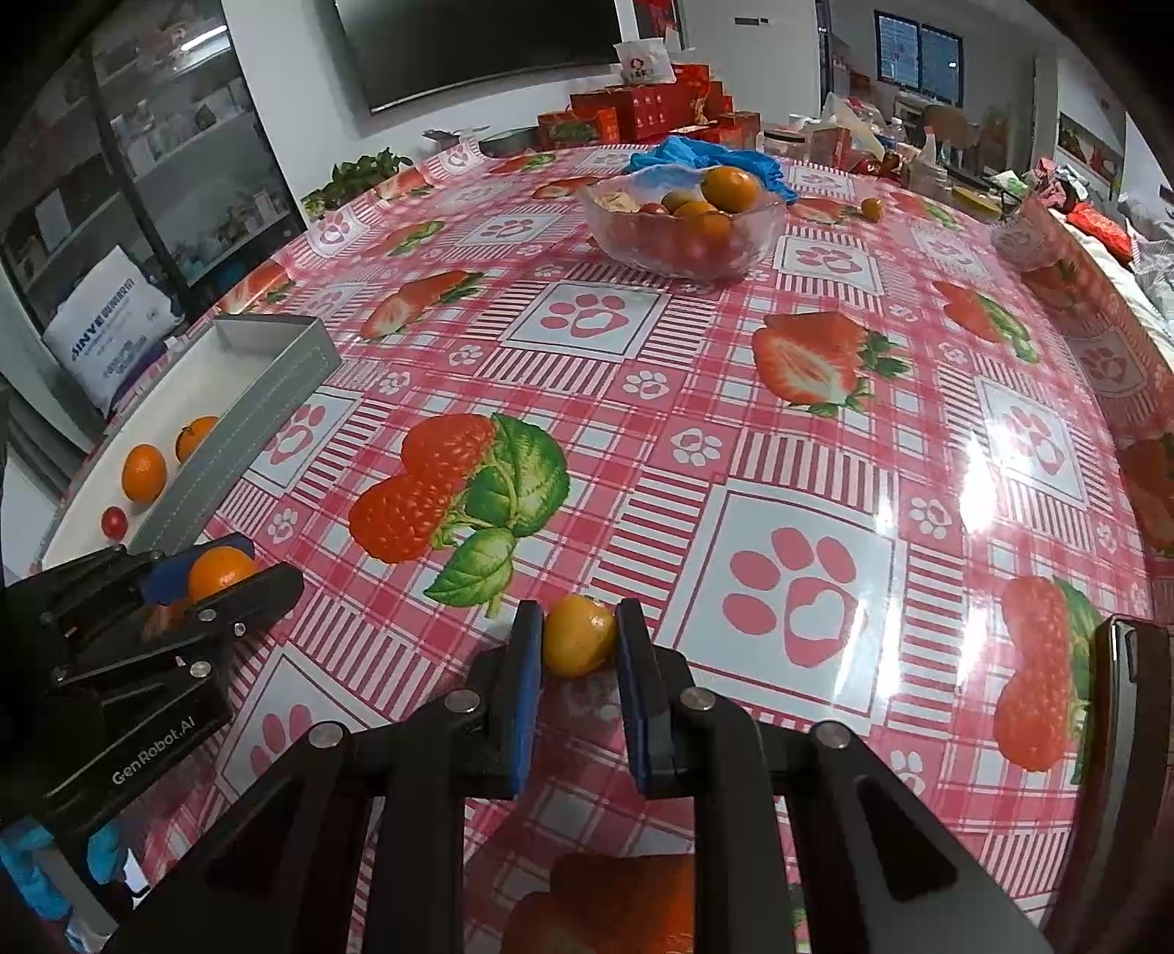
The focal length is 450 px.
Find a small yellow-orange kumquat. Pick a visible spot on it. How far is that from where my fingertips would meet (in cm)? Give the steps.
Where the fingertips would meet: at (579, 626), depth ≈ 12.9 cm
Small yellow-orange kumquat: at (578, 644), depth ≈ 10.5 cm
Forward = object depth − fingertip depth = 10.5 − 12.9 = -2.4 cm
Right of the fingertips ≈ 0.0 cm
Down from the fingertips ≈ -0.2 cm
Distance = √(forward² + right² + down²) = √((-2.4)² + 0.0² + (-0.2)²) = 2.4 cm
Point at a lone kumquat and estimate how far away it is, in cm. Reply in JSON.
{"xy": [872, 208], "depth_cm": 26.9}
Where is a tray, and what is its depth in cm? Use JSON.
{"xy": [243, 434], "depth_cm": 19.5}
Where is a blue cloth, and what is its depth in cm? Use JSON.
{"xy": [705, 158], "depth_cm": 35.6}
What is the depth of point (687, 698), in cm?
7.3
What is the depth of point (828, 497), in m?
0.14
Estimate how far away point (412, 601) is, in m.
0.14
